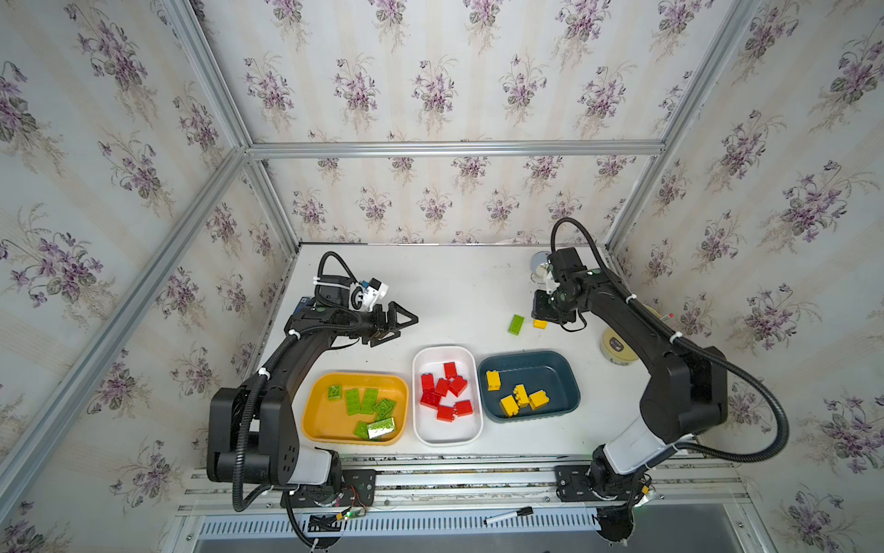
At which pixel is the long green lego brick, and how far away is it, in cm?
(353, 396), 86.6 cm
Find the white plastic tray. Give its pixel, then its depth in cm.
(447, 379), 89.9 cm
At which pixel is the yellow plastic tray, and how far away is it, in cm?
(325, 420), 83.3 cm
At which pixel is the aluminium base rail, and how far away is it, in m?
(494, 502), 0.733 m
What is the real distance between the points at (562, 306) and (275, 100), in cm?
93.4
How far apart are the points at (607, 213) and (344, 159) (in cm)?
92.2
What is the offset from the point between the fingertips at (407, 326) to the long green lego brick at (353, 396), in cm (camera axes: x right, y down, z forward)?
-14.5, 18.7, 5.0
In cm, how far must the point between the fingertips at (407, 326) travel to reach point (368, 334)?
10.7
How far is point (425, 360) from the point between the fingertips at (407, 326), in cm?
13.8
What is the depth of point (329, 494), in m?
0.671
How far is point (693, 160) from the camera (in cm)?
91.5
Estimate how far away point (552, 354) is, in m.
0.888
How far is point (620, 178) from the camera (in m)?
1.093
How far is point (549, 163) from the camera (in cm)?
107.6
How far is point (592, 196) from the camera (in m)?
1.146
